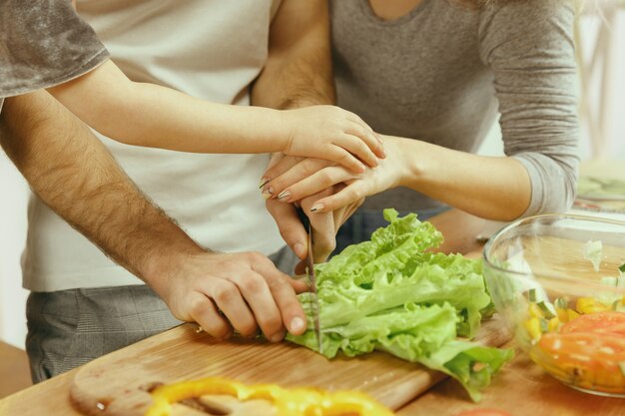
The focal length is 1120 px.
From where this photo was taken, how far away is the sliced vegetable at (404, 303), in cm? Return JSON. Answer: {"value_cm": 105.6}
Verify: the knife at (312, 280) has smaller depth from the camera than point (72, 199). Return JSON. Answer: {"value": true}
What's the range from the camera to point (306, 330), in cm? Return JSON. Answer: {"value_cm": 106.5}
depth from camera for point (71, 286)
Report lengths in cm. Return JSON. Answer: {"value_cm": 137.9}
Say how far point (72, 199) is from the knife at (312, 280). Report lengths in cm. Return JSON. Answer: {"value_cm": 35.5}
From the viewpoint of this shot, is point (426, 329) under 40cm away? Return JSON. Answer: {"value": false}
